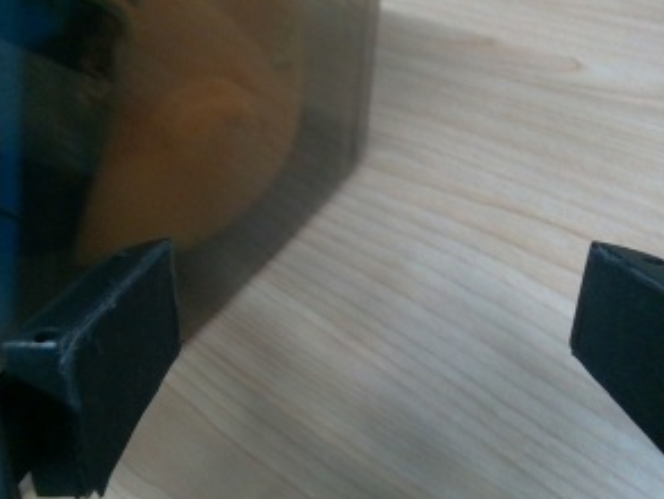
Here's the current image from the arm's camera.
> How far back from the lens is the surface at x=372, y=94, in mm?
222
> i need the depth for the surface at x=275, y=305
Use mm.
161
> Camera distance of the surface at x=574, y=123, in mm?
201
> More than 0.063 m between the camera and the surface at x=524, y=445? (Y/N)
Y
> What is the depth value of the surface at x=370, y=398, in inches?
5.5
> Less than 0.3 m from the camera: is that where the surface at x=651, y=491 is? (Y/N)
Y
